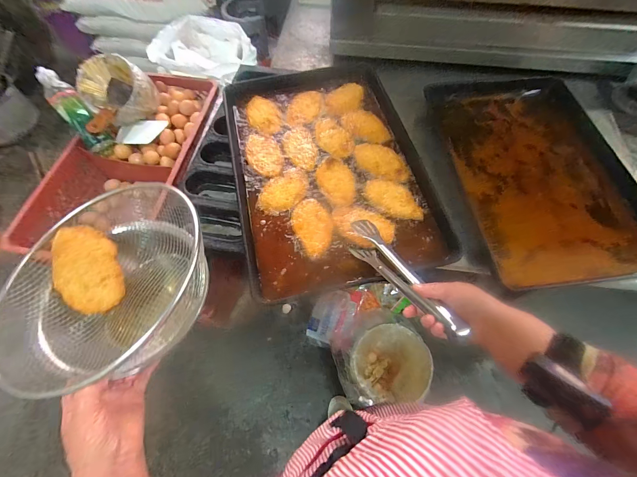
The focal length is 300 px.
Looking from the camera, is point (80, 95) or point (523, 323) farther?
point (80, 95)

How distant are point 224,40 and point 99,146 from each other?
634mm

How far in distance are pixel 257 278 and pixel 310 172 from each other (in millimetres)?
275

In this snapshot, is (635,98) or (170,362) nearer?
(635,98)

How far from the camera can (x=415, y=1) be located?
2.767 ft

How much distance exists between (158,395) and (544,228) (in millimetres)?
1436

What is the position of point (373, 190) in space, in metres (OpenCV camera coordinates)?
(0.120, -0.105, 0.644)

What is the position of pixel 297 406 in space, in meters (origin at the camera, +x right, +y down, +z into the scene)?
(-0.081, 0.669, 1.171)

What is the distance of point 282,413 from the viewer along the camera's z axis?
1.150m

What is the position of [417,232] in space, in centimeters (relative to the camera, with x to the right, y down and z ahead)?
(20.3, -1.2, 60.0)

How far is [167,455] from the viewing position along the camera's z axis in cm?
112.0

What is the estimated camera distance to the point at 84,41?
1819mm

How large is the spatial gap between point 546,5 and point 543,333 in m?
0.969

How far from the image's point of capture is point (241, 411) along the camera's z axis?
117.0cm

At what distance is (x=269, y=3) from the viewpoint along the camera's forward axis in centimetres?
131.4

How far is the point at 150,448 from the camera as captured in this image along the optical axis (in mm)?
1124

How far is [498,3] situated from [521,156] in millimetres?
470

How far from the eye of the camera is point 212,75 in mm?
1021

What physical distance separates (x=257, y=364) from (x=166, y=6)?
1756 mm

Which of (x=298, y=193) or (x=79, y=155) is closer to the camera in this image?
(x=298, y=193)

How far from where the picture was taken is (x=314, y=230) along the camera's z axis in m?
0.612

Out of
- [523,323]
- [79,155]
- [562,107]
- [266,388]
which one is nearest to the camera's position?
[523,323]

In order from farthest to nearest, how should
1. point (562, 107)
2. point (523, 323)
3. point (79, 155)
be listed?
point (79, 155), point (562, 107), point (523, 323)
